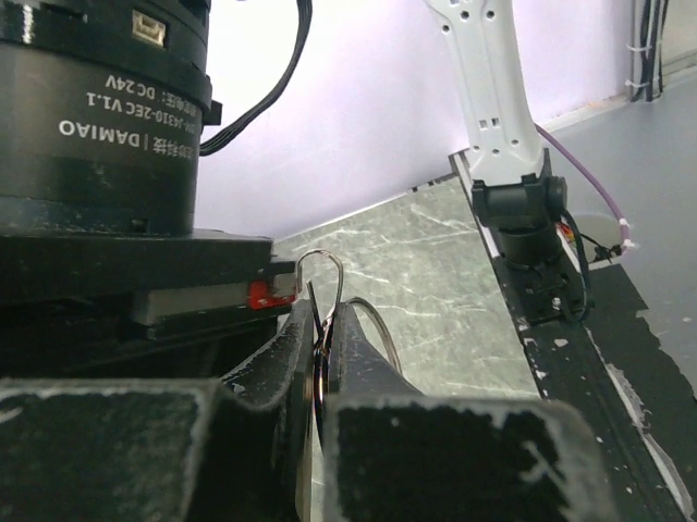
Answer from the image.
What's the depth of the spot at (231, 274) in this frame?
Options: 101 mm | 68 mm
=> 101 mm
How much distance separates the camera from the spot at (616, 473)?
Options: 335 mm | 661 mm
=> 335 mm
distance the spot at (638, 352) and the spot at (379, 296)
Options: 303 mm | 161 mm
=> 303 mm
